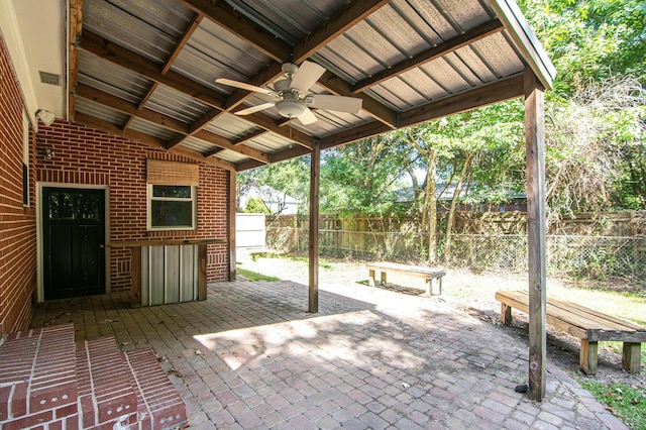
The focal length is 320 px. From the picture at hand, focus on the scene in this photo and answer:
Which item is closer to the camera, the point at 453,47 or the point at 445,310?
the point at 453,47

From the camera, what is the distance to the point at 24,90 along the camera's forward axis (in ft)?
12.1

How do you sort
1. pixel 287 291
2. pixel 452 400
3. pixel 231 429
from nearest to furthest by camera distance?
1. pixel 231 429
2. pixel 452 400
3. pixel 287 291

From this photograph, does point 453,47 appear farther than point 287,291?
No

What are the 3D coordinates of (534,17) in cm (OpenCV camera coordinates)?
(426, -398, 652)

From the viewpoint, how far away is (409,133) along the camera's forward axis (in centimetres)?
881

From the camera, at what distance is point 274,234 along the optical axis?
14.3m

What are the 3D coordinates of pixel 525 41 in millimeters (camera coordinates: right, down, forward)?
(1451, -1241, 2316)

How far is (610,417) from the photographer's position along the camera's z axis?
94.3 inches

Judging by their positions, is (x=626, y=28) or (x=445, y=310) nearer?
(x=445, y=310)

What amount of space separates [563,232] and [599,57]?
374 cm

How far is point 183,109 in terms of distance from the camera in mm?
4641

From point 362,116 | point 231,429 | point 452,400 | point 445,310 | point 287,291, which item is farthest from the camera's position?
point 287,291

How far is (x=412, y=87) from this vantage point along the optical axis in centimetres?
333

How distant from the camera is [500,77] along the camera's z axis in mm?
2947

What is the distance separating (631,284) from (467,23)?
6.98 m

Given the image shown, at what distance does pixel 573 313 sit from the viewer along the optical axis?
141 inches

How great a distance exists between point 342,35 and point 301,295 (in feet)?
15.3

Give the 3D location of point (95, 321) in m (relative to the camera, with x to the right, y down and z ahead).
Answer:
(-3.13, 1.46, 4.45)

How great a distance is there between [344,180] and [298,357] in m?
8.51

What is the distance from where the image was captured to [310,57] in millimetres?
2990

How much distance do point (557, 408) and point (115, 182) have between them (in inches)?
280

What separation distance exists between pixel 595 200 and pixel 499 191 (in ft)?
6.24
